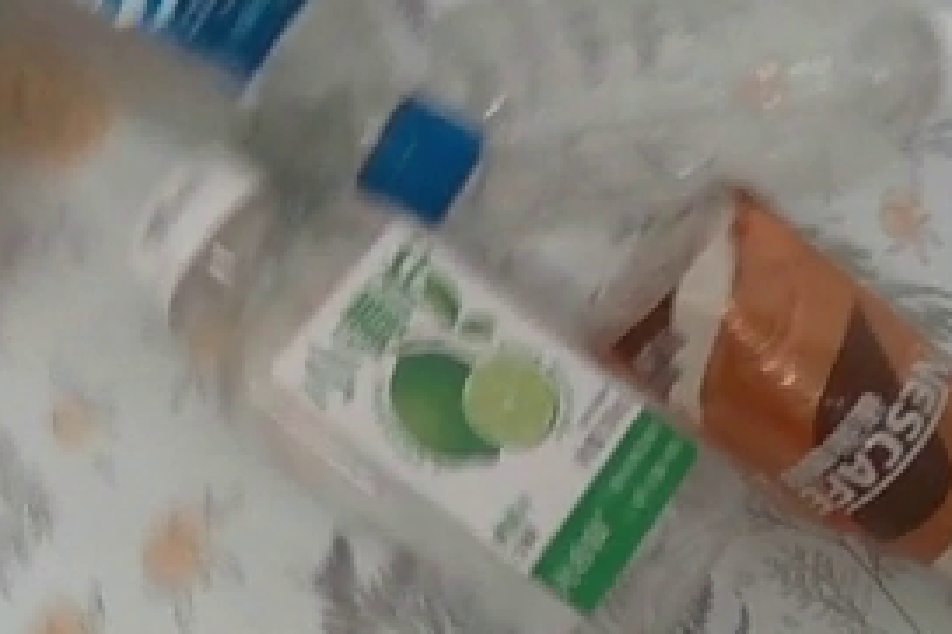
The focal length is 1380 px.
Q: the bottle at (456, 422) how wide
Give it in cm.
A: A gripper closing on the bottle at (456, 422) needs an opening of about 6.7 cm.
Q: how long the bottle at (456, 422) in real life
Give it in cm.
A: Based on the photo, the length of the bottle at (456, 422) is estimated at 16.9 cm.
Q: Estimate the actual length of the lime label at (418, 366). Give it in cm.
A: The real-world length of the lime label at (418, 366) comes to approximately 9.3 cm.
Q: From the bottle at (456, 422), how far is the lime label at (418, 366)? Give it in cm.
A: Between the bottle at (456, 422) and the lime label at (418, 366), the distance is 1.6 cm.
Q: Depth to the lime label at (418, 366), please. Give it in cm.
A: Along the camera's viewing axis, the lime label at (418, 366) is 32.2 cm out.
